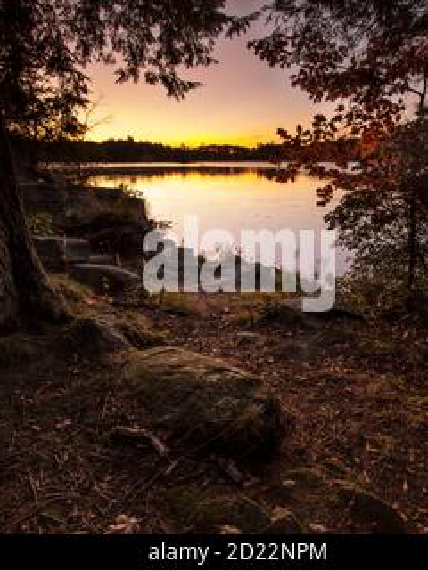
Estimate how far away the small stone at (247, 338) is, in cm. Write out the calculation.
Edges: (236, 339), (262, 339)
Actual span ≈ 30.8 cm
Span in pixels = 262 − 236 = 26 px
Focal length ≈ 500 px
Distance from the camera = focal length × actual span / span in pixels = 500 × 30.8 / 26 = 592.3 cm
